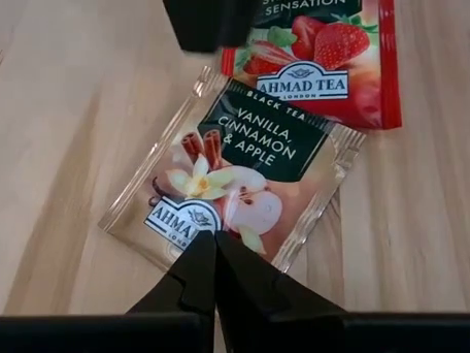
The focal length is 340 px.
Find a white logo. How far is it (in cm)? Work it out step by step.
Position in the image: (302, 83)
Opposite edges: (258, 82), (347, 79)
Size in the image = √((347 − 258)² + (82 − 79)²) = 89 px
True size ≈ 2.7 cm
Distance from the camera = focal length × true size / size in the image = 340 × 2.7 / 89 = 10.3 cm
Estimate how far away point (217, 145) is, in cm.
10.5
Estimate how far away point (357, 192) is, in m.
0.09
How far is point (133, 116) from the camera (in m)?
0.12
